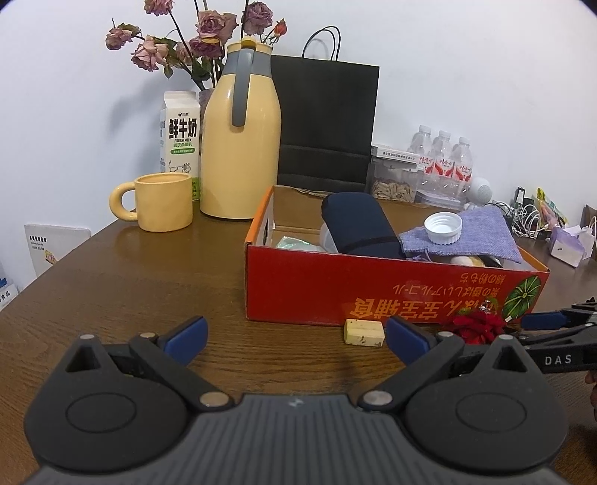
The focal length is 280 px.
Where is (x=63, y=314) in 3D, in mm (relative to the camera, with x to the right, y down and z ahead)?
(-220, 61, 189)

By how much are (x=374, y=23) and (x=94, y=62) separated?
798 millimetres

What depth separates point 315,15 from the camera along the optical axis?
507mm

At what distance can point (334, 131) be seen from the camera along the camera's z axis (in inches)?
21.06

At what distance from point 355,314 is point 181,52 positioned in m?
0.62

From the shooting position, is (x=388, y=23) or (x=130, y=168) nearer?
(x=388, y=23)

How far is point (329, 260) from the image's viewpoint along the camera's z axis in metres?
0.20

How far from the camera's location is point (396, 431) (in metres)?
0.05

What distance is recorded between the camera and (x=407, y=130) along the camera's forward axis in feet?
2.07

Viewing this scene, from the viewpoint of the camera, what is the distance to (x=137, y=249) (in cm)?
32.5

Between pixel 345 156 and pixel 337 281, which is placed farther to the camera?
pixel 345 156

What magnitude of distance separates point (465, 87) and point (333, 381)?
0.80 metres

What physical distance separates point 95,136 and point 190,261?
0.66m

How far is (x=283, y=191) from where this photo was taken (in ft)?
1.32

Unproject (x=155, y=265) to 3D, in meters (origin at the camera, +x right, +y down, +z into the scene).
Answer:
(-0.165, 0.019, 0.294)

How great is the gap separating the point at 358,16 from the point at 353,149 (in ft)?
1.26

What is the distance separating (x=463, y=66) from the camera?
54.1 cm

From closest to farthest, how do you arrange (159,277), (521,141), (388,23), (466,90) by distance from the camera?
(159,277), (388,23), (466,90), (521,141)

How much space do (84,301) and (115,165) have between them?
616 millimetres

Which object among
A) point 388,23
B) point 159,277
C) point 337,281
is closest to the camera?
point 337,281

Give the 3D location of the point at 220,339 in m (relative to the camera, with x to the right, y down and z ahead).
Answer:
(-0.059, 0.070, 0.204)

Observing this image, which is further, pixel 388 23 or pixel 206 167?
pixel 388 23

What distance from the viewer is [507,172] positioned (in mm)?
658
